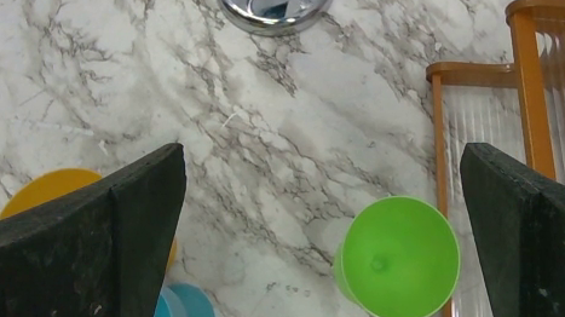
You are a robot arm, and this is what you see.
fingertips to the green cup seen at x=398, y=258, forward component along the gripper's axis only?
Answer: Roughly 6.7 centimetres
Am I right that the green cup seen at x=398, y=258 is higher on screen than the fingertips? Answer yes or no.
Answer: No
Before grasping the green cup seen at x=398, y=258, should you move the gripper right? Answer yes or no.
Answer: Yes
